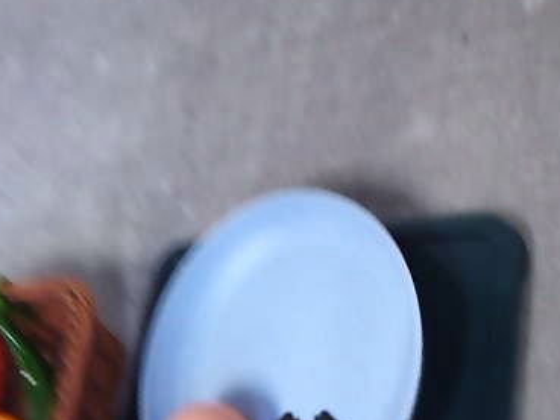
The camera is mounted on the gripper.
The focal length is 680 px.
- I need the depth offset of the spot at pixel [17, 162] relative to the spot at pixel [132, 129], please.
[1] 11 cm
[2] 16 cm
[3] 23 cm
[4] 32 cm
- 1
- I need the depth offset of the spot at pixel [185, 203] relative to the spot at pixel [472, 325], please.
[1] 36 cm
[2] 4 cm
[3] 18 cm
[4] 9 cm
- 3
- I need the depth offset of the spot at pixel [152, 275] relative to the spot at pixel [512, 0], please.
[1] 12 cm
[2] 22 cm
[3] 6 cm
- 1
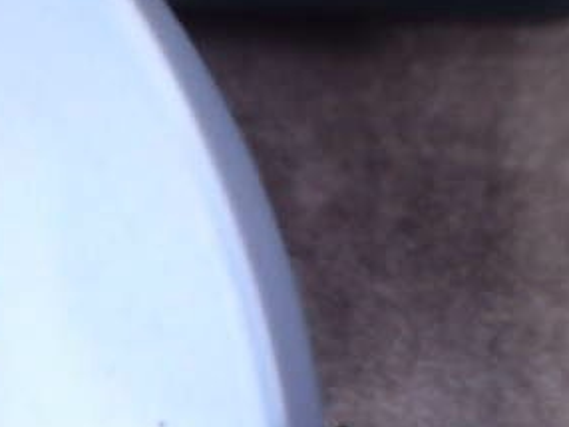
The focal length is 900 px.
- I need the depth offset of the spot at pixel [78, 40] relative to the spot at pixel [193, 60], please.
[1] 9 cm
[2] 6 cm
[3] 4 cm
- 3
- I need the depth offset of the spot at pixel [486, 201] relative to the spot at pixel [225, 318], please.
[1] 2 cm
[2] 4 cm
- 2
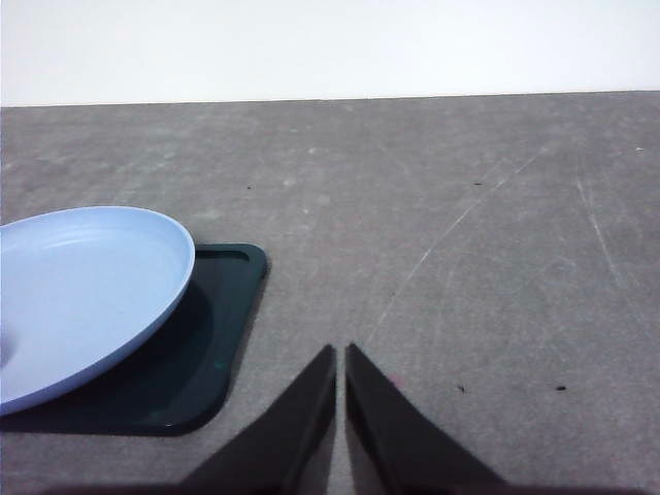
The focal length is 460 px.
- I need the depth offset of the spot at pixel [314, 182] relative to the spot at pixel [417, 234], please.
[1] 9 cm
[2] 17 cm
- 1
